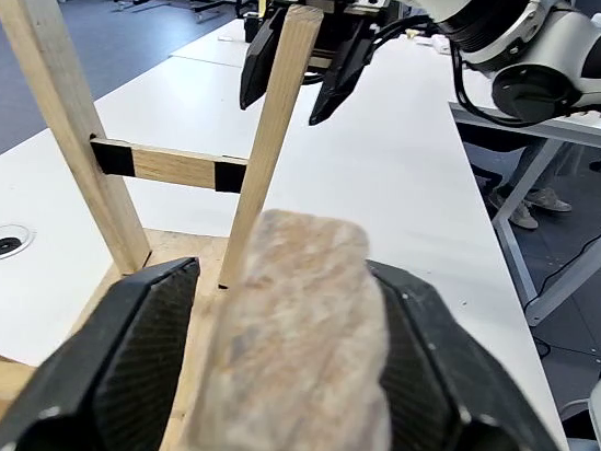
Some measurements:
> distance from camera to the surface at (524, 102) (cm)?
It's 31.3 centimetres away.
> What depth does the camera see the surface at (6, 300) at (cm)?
About 28.5 centimetres from the camera.
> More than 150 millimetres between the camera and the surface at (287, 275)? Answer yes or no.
no
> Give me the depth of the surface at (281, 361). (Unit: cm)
Its depth is about 7.2 centimetres.
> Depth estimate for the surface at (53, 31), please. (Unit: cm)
The camera is 18.8 centimetres from the surface at (53, 31).
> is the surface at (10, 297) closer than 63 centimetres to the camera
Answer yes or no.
yes
